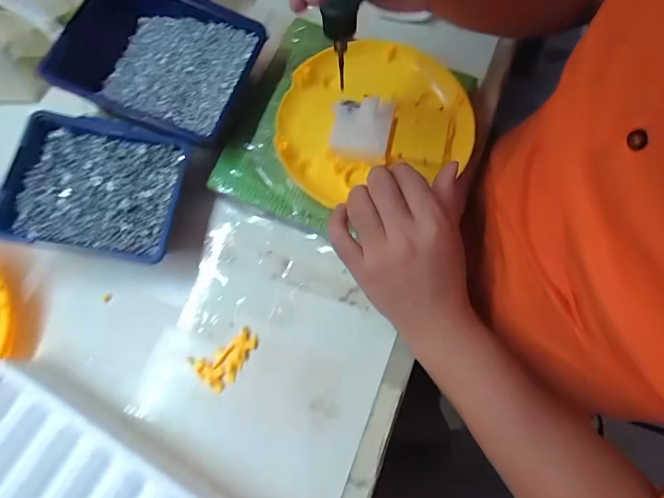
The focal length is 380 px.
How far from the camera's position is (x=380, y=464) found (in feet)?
1.045

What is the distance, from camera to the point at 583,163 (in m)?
0.261

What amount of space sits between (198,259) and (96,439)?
0.165 m

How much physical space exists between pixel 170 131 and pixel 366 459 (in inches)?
13.34

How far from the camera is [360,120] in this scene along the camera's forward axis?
0.351 meters

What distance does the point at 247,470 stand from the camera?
12.27 inches

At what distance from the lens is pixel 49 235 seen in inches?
12.74

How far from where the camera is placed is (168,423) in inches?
12.70

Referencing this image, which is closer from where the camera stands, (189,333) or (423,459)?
(189,333)

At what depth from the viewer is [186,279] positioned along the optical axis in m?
0.372

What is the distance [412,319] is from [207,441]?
0.197 metres

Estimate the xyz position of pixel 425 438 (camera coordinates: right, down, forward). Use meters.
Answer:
(0.124, 0.253, 0.511)

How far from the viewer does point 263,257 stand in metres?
0.368

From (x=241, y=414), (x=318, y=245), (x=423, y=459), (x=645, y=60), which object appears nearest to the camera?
(x=645, y=60)

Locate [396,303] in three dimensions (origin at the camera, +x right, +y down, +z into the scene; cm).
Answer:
(5.0, 4.2, 29.4)

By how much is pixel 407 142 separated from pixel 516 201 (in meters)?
0.111

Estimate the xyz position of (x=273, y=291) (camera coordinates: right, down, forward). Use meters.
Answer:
(-0.055, 0.040, 0.358)

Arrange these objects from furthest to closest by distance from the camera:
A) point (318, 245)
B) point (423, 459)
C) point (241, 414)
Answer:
point (423, 459) > point (318, 245) > point (241, 414)

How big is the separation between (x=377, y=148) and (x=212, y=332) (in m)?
0.226

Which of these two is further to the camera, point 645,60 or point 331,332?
point 331,332

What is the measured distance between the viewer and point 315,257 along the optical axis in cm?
36.4

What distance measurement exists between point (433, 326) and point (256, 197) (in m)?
0.203
